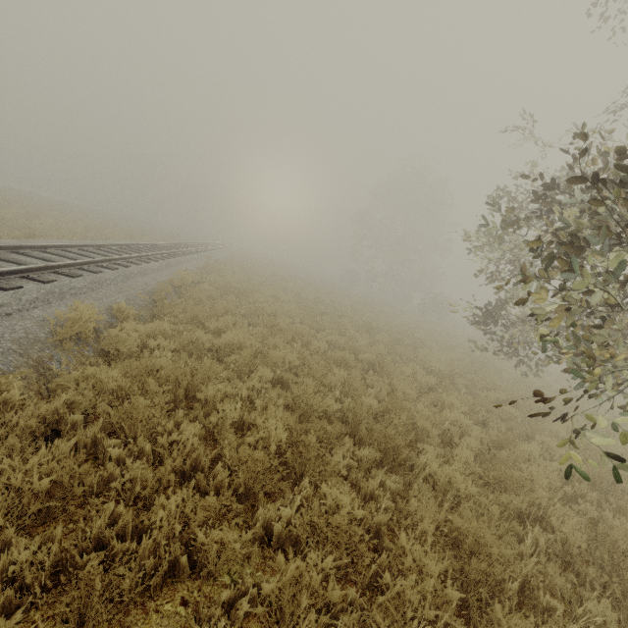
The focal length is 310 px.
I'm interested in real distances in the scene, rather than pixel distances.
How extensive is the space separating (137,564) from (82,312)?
4154mm

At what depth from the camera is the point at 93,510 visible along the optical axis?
2891 mm

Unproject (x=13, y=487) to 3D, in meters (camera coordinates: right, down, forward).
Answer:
(-2.42, 1.39, 2.52)

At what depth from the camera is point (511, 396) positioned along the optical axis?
9883mm

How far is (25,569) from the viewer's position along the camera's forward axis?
7.19 feet

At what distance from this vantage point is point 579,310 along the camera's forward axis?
11.4 feet

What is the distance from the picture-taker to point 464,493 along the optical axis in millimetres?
4309

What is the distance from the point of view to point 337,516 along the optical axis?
126 inches

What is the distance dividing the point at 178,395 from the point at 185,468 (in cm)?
153

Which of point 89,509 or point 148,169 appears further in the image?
point 148,169

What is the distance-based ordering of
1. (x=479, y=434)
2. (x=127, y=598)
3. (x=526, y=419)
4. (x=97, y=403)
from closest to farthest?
1. (x=127, y=598)
2. (x=97, y=403)
3. (x=479, y=434)
4. (x=526, y=419)

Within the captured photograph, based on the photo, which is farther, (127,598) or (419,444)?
(419,444)

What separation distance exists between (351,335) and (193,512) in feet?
33.8

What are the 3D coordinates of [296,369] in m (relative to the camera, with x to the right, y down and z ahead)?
(-0.41, 1.33, 7.55)

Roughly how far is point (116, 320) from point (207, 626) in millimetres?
6125

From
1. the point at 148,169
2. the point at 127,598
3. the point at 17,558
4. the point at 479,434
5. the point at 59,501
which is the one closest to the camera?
the point at 17,558

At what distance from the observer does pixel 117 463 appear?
3537 mm

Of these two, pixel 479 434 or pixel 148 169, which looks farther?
pixel 148 169

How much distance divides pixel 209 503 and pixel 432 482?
10.8 feet

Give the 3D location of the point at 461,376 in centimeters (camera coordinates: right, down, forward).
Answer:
(568, 240, 1207)
